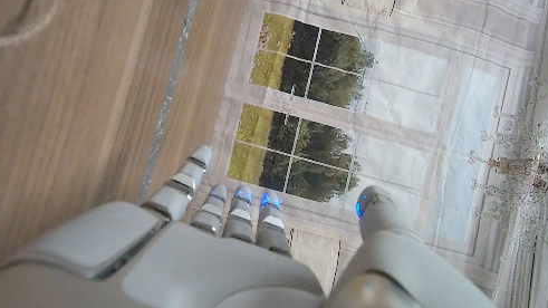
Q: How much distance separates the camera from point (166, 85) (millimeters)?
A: 258 millimeters
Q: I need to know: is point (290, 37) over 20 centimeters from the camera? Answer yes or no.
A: yes
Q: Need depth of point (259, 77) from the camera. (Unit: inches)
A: 21.7 inches
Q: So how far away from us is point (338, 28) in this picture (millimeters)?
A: 574 millimeters
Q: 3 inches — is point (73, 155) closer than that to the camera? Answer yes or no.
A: no
